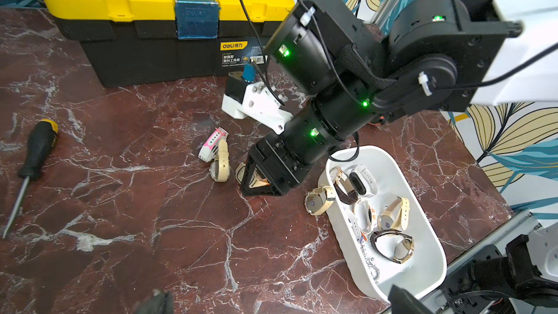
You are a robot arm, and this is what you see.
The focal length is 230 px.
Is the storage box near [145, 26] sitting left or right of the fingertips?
From what I can see, left.
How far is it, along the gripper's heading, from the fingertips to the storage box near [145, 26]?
12.7 inches in the pointing direction.
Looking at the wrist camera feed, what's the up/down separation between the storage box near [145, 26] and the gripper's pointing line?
That's 4.6 inches up, gripper frame.
